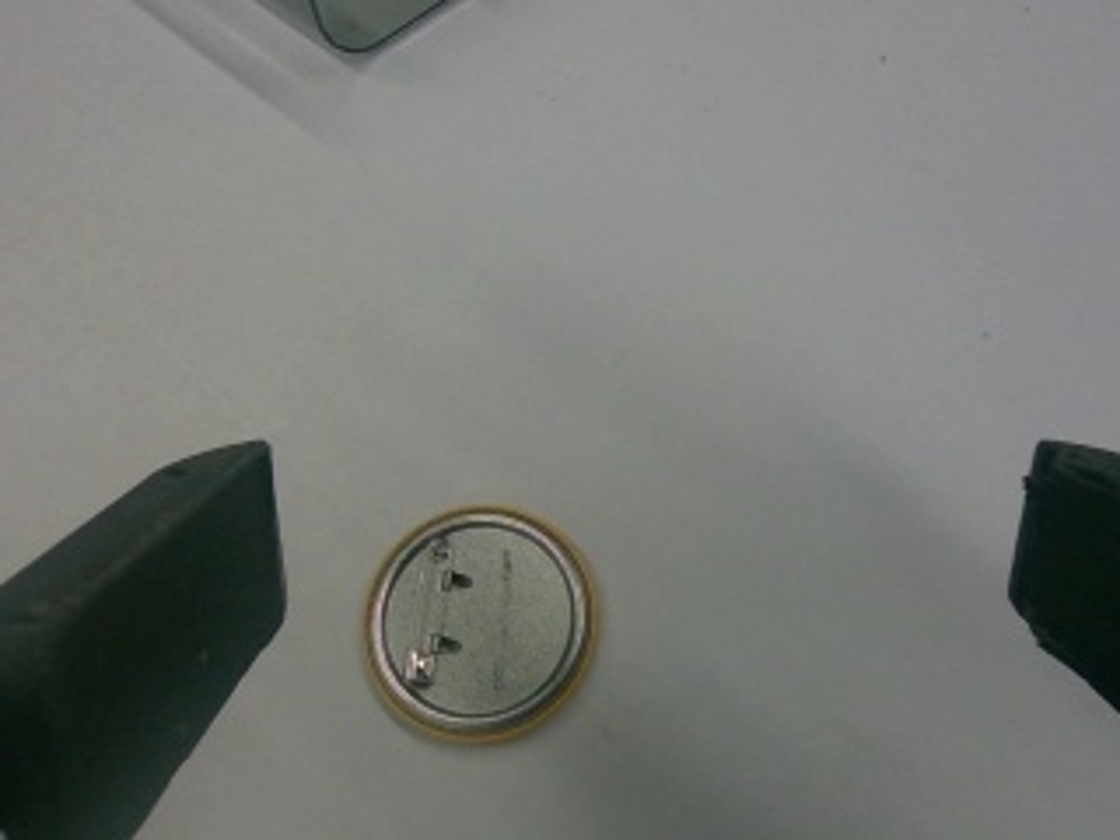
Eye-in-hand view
the round pin badge z-depth - 146 millimetres
the round pin badge physical width - 44 millimetres
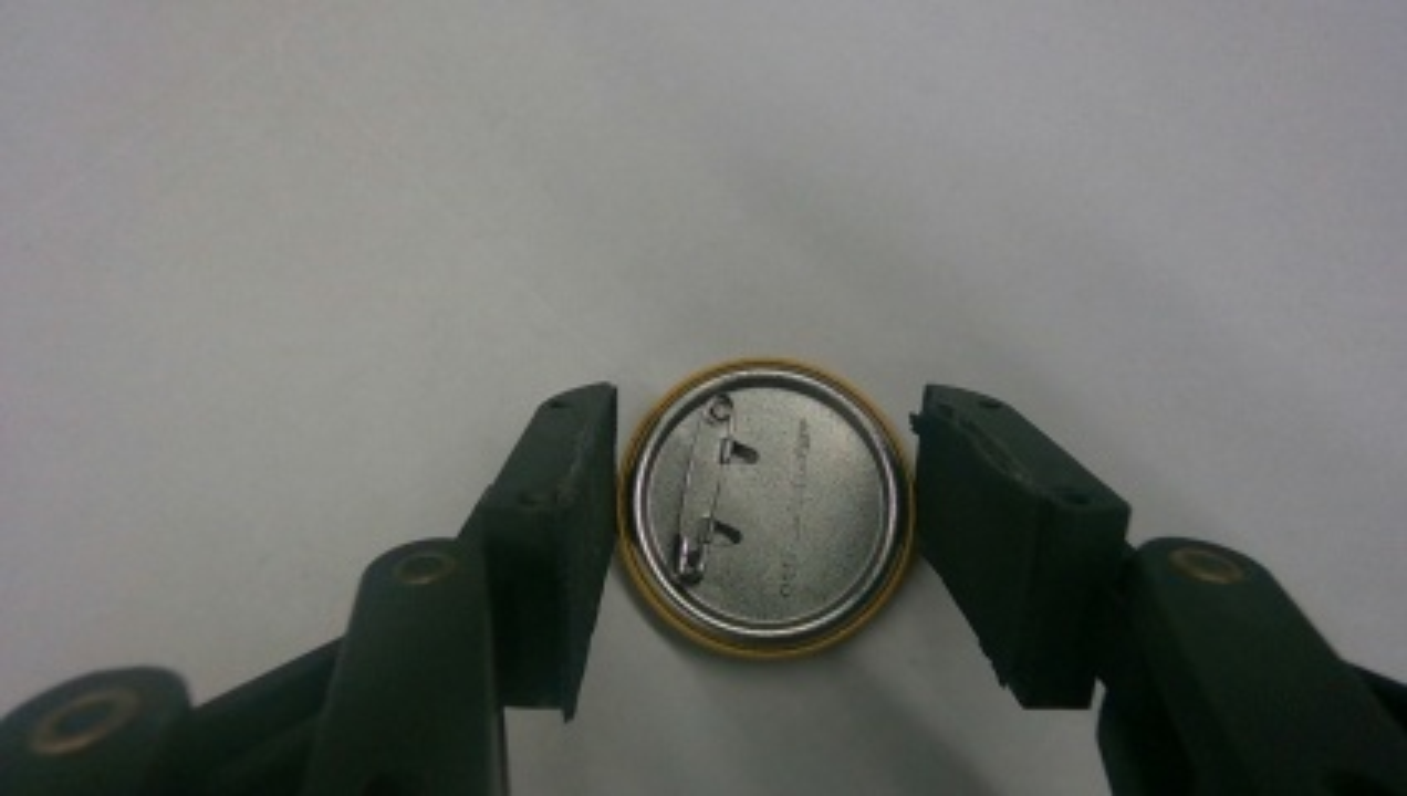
the round pin badge z-depth - 94 millimetres
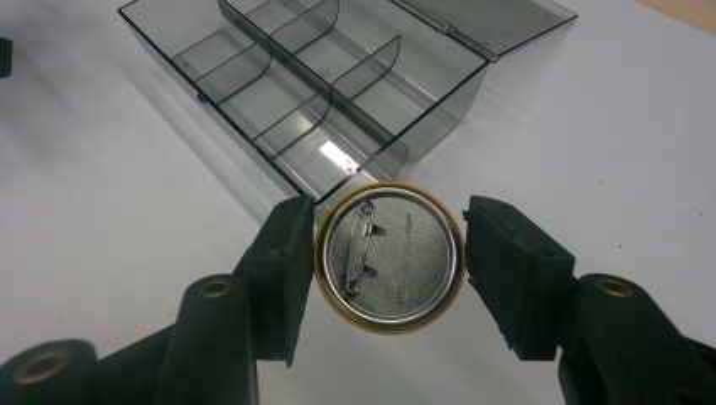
the pin badge z-depth - 97 millimetres
